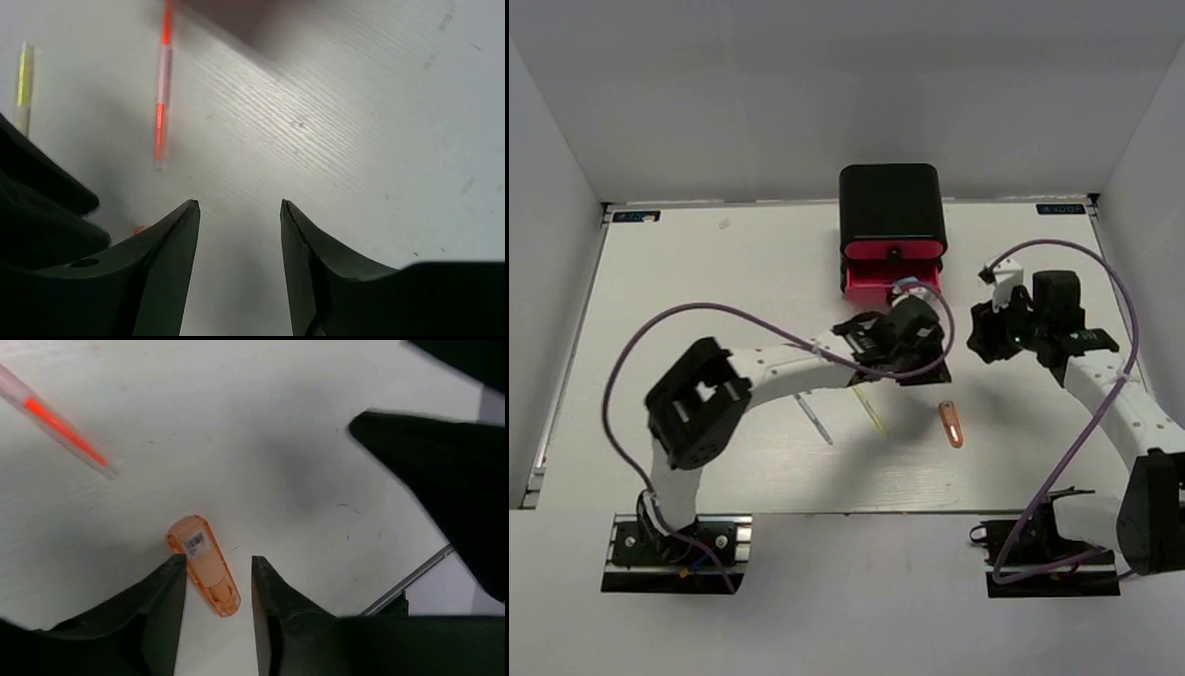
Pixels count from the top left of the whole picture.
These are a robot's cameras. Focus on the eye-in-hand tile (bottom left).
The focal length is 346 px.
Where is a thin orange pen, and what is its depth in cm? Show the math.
Position in the image: (48, 417)
Edges: (24, 414), (39, 396)
Size in the image = sqrt((39 - 24)**2 + (414 - 396)**2) = 23 px
Actual size ~ 1.0 cm
Depth = focal length * actual size / size in the image = 346 * 1.0 / 23 = 15.0 cm
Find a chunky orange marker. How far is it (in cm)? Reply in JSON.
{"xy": [204, 577], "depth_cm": 22.9}
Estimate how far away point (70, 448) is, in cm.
17.0
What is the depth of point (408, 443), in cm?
10.2
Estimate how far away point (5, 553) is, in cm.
16.9
